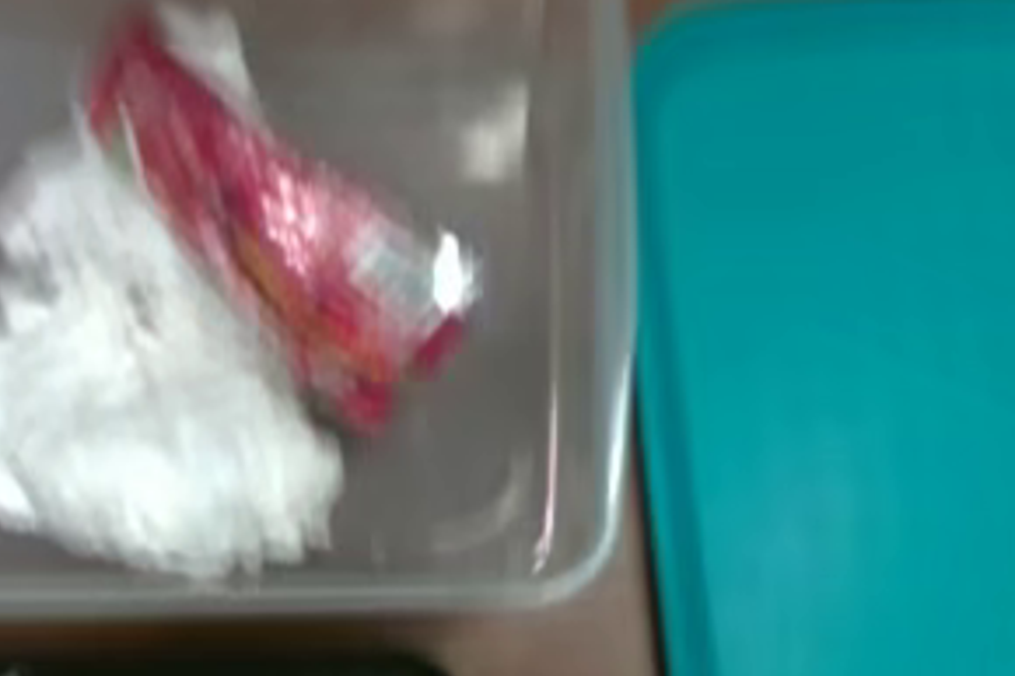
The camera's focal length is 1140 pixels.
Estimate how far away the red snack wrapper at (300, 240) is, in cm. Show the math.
Real size ~ 13.1 cm
Edge pixels: (102, 59), (433, 362)
Size in pixels = sqrt((433 - 102)**2 + (362 - 59)**2) = 449 px
Depth = focal length * real size / size in pixels = 1140 * 13.1 / 449 = 33.3 cm
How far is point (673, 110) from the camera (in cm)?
39.8
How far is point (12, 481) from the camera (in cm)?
33.3
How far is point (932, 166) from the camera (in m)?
0.402
